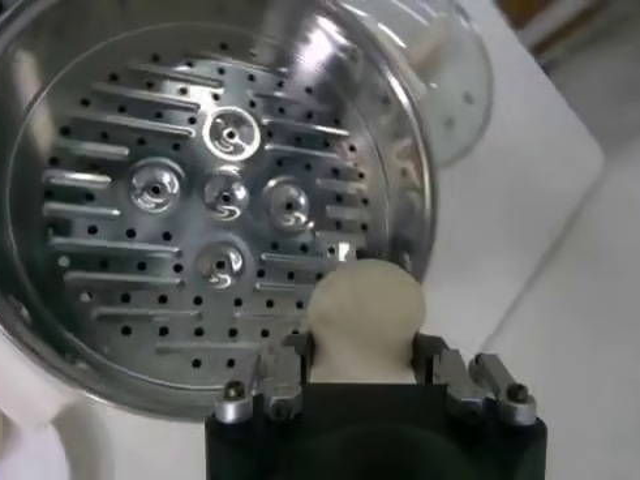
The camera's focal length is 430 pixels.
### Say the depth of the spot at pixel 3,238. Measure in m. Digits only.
0.273

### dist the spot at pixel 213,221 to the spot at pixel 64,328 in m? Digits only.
0.121

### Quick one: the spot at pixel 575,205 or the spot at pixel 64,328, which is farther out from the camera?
spot at pixel 575,205

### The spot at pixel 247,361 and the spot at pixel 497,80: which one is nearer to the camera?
spot at pixel 247,361

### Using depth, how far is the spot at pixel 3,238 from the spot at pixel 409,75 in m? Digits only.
0.449

